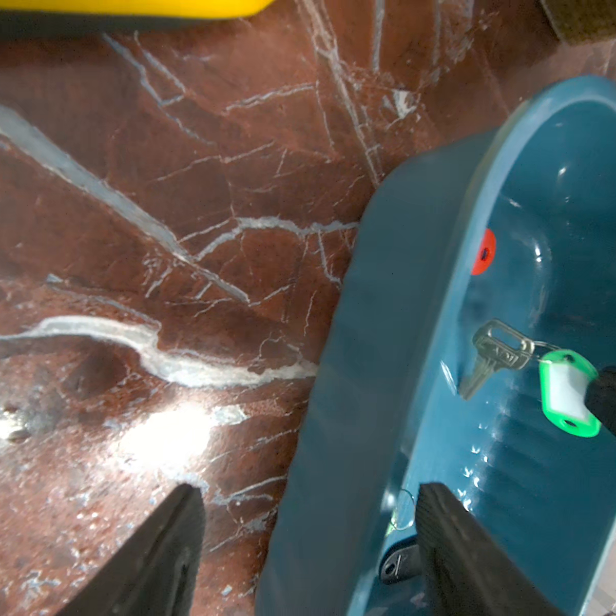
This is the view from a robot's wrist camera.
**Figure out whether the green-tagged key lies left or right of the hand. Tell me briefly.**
Right.

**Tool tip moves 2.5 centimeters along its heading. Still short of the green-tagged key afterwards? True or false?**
true

